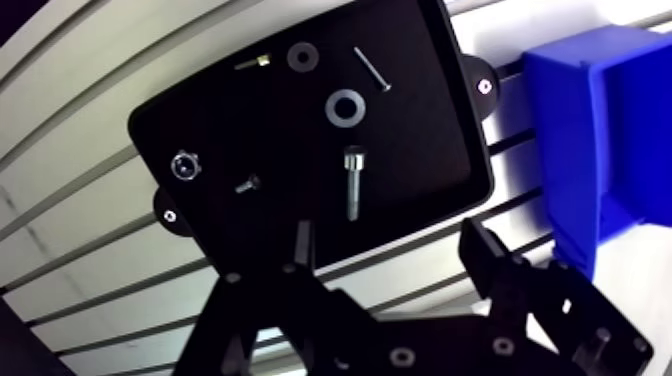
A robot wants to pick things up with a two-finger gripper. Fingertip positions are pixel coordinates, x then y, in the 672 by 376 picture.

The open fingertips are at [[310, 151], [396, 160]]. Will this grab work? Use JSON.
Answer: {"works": true}

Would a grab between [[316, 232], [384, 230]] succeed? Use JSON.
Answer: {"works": false, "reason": "misses"}

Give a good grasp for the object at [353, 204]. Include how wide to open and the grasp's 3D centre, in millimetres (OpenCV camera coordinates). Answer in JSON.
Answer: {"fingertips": [[329, 184], [376, 183]], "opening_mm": 30, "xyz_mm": [20, -5, 243]}

